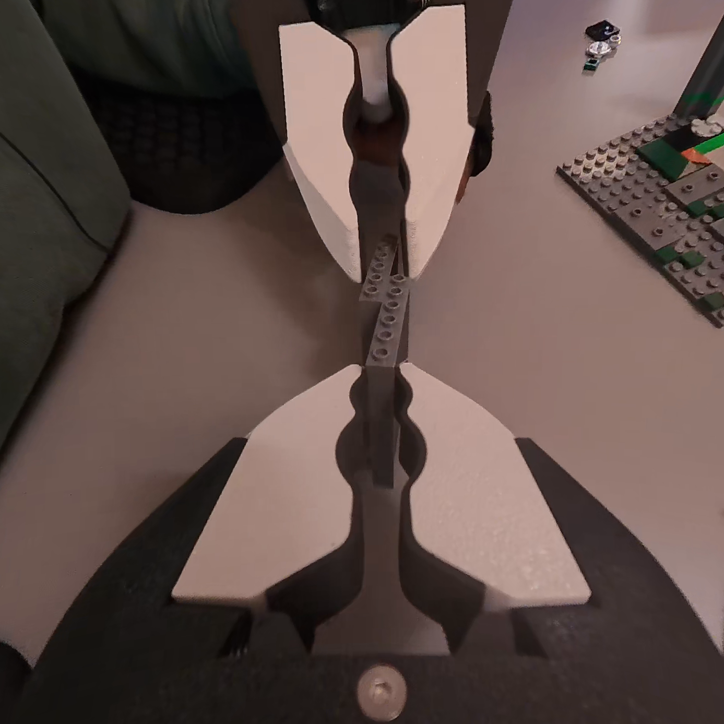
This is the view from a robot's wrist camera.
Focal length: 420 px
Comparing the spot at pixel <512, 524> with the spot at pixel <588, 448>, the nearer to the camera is the spot at pixel <512, 524>.
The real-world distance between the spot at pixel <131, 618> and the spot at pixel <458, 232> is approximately 23.4cm.
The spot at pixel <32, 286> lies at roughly 22.2cm from the camera.
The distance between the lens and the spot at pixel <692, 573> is 14.7cm.
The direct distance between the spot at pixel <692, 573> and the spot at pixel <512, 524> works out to 13.5cm.
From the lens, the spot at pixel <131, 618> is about 6.0cm away.
